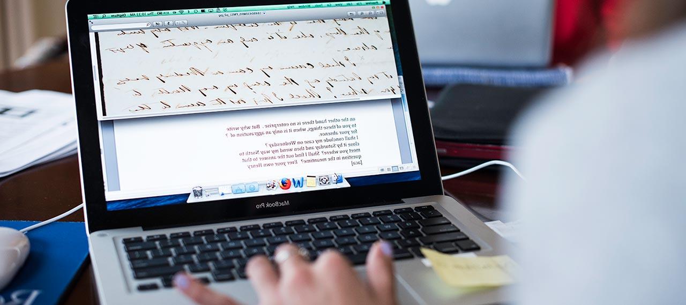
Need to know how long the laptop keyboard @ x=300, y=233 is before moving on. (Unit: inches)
10.8 in
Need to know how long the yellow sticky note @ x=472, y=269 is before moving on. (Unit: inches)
2.9 in
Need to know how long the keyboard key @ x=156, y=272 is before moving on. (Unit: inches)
1.5 in
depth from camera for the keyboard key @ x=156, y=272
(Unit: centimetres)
83.6 cm
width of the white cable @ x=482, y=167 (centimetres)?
0.4 cm
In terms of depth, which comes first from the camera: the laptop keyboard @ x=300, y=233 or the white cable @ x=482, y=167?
The laptop keyboard
